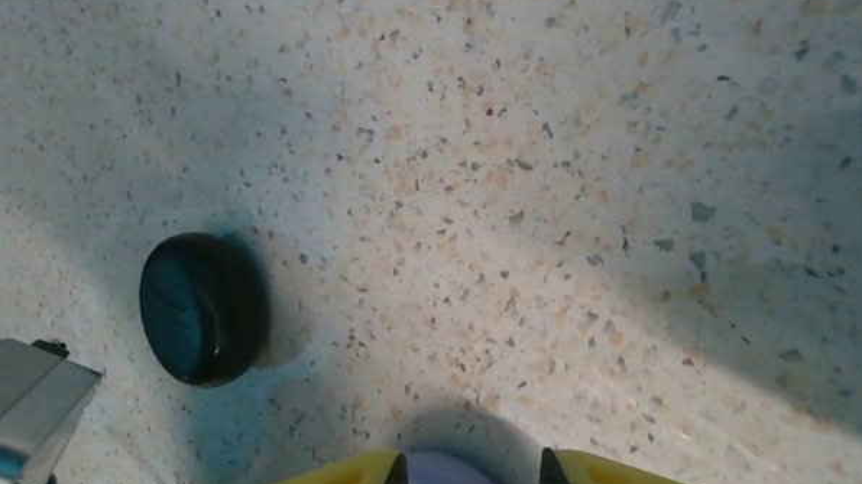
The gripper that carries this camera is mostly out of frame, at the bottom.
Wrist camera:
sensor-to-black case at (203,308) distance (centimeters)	16.5
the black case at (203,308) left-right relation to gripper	left
